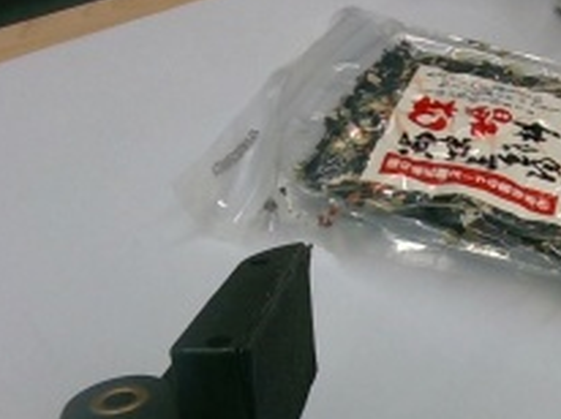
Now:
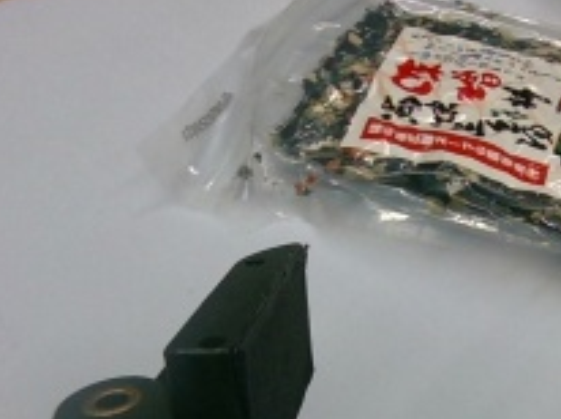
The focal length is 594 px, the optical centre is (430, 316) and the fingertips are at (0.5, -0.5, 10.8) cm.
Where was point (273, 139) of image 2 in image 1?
[297, 174]
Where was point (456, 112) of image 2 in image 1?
[469, 147]
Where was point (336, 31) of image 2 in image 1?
[355, 71]
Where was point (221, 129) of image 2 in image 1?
[248, 164]
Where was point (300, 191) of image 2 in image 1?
[323, 223]
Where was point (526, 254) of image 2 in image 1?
[537, 282]
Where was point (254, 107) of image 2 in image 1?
[279, 144]
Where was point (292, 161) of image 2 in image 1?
[315, 195]
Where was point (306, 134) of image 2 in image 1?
[327, 169]
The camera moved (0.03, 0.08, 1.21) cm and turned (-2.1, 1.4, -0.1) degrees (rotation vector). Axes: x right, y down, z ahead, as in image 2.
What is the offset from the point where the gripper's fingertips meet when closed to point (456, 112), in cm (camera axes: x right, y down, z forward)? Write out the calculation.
In image 1: (469, 147)
Lens distortion: small, but the shift is too small to rely on once the turn is undone
Depth by eye ≈ 25.5 cm
Right of the camera = (x - centre x) × depth / focal length = (456 - 430) × 25.5 / 594 = 1.1 cm
Down from the camera = (y - centre y) × depth / focal length = (112 - 316) × 25.5 / 594 = -8.8 cm
From the fingertips = (right, down, depth) - fingertips = (1.1, -8.8, 25.5) - (0.5, -0.5, 10.8) = (0.6, -8.3, 14.7) cm
Would the fingertips close on that exact spot? no
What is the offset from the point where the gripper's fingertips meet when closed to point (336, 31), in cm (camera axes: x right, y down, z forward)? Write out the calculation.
In image 1: (355, 71)
Lens distortion: small
Corrected for the turn = (355, 71) rotated by (2.1, -1.4, 0.1) degrees = (339, 44)
Disparity in y = 44 - 31 = 13 px
Pixels from centre = 44 - 316 = -272 px
Depth = (focal length × move down - pixels from centre × move ahead) / disparity = (594 × 0.08 - (-272) × 1.21) / 13 = (47.52 - (-329.12)) / 13 = 376.64 / 13 = 29.0 cm
Right of the camera = (x - centre x) × depth / focal length = (336 - 430) × 29.0 / 594 = -4.6 cm
Down from the camera = (y - centre y) × depth / focal length = (31 - 316) × 29.0 / 594 = -13.9 cm
From the fingertips = (right, down, depth) - fingertips = (-4.6, -13.9, 29.0) - (0.5, -0.5, 10.8) = (-5.1, -13.4, 18.2) cm
Would the fingertips close on that exact spot? no
